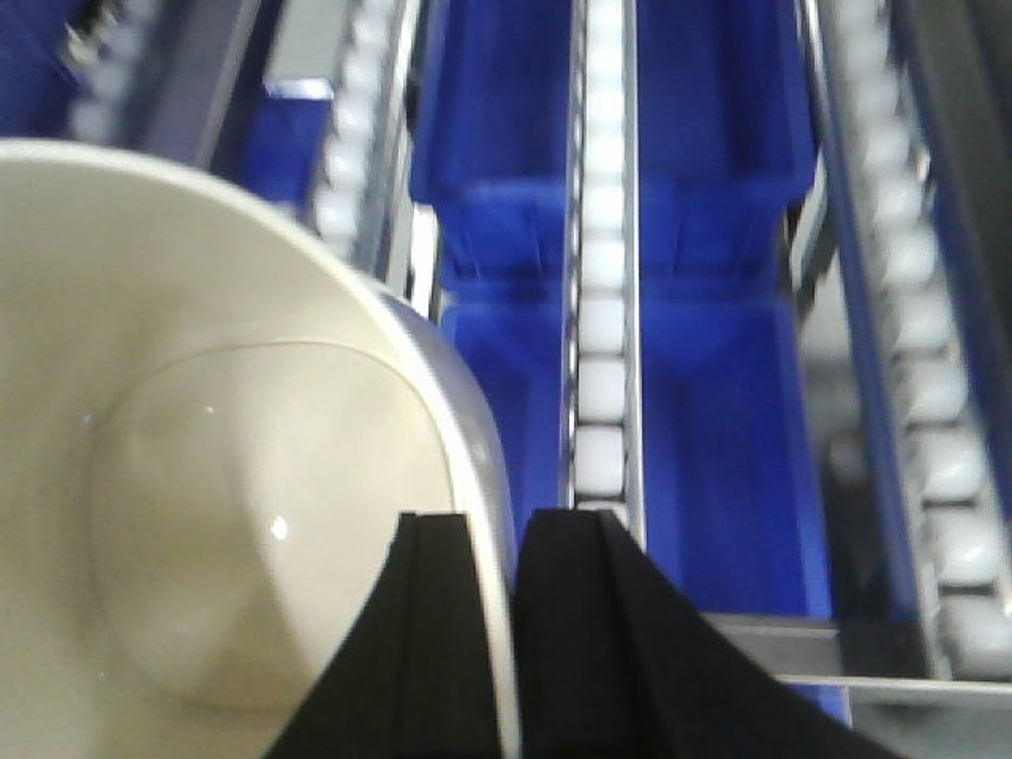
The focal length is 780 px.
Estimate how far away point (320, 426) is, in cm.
17.8
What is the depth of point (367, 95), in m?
0.44
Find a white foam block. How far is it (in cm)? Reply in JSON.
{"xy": [598, 446], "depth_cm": 35.9}
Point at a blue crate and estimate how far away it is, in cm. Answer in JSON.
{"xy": [725, 133], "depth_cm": 77.8}
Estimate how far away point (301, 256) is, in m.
0.14
